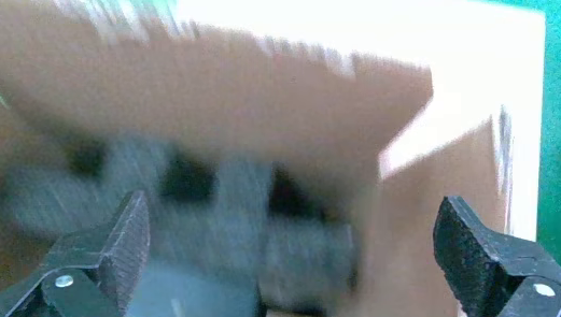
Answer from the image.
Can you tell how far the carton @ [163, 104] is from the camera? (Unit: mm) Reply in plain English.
The camera is separated from the carton @ [163, 104] by 261mm.
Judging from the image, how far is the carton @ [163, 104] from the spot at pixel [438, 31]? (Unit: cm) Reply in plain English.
The Euclidean distance from the carton @ [163, 104] to the spot at pixel [438, 31] measures 30cm.
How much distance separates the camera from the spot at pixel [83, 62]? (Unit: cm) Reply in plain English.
The distance from the camera to the spot at pixel [83, 62] is 23cm.
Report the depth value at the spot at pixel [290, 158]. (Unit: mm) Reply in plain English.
The spot at pixel [290, 158] has a depth from the camera of 295mm.
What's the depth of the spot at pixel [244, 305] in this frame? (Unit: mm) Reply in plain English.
The spot at pixel [244, 305] has a depth from the camera of 377mm.
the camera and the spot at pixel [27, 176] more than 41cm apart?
No
